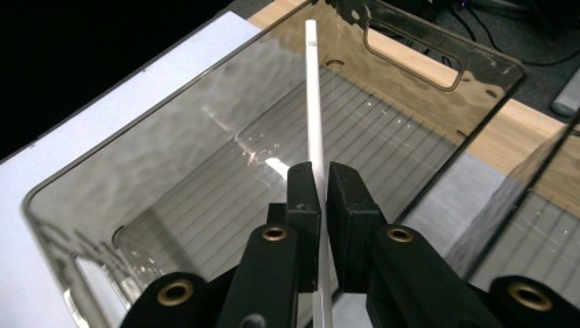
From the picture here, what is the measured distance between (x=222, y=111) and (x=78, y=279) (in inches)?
5.51

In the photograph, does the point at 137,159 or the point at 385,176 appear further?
the point at 385,176

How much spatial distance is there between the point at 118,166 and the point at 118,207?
3.8cm

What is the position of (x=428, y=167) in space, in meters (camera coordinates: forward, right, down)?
(0.230, 0.108, 0.003)

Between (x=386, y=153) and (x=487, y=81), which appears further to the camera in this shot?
(x=386, y=153)

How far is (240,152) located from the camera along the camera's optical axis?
9.87 inches

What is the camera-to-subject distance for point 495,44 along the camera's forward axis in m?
1.21

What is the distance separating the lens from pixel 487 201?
8.39 inches

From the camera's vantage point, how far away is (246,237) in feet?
0.71

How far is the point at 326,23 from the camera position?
10.17 inches

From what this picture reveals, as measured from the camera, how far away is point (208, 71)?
7.85 inches

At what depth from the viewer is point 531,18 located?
1223 mm

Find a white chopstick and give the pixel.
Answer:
(313, 96)

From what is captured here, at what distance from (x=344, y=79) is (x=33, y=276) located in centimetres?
29.6

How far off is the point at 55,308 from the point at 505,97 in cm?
31.8

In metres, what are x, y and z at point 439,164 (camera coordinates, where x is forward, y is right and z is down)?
(0.230, 0.117, 0.001)

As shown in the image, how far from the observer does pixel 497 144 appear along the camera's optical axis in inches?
9.26

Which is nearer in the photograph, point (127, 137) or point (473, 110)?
point (127, 137)
